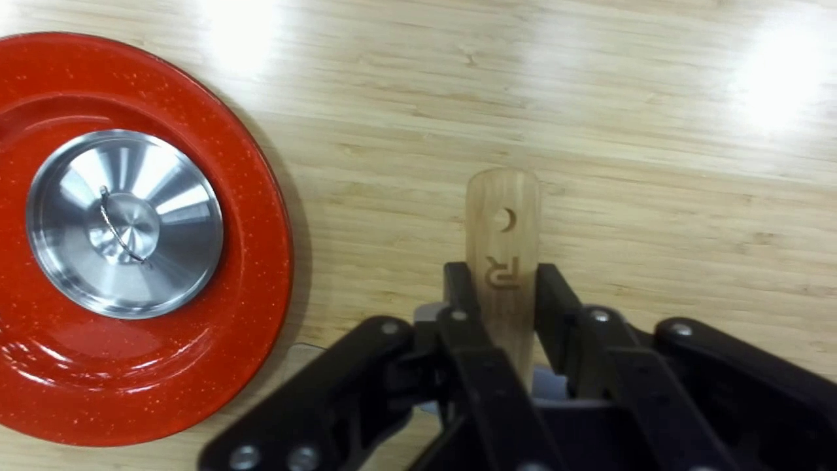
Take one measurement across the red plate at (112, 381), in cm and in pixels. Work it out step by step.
Real size ≈ 23.9 cm
Edge pixels: (146, 52), (146, 440)
Apparent size = 440 - 52 = 388 px
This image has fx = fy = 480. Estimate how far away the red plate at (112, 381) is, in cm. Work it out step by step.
Depth = focal length · real size / apparent size = 480 · 23.9 / 388 = 29.6 cm
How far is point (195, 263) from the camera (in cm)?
30.5
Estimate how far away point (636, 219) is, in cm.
32.2
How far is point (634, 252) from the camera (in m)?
0.33
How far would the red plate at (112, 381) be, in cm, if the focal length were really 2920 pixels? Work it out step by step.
Depth = focal length · real size / apparent size = 2920 · 23.9 / 388 = 179.9 cm
